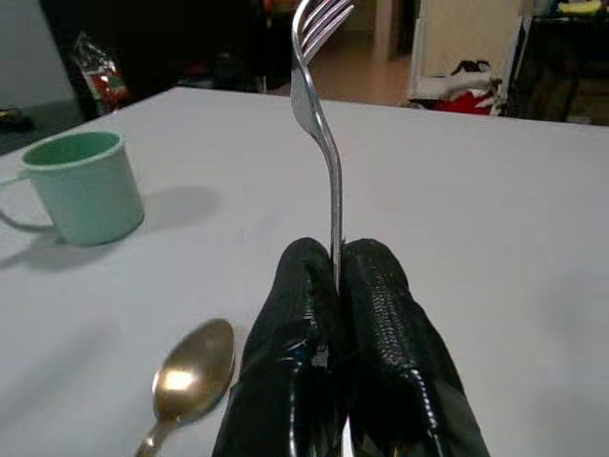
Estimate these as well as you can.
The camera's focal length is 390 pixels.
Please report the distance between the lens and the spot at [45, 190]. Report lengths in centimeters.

It's roughly 30.4 cm from the lens.

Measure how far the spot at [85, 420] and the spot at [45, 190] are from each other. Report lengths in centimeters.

18.2 cm or so.

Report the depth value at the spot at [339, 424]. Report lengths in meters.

Close to 0.063 m.

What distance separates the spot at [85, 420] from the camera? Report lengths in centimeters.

Maybe 21.3 cm.

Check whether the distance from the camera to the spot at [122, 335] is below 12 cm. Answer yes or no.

No

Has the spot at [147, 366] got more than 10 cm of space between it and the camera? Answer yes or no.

Yes

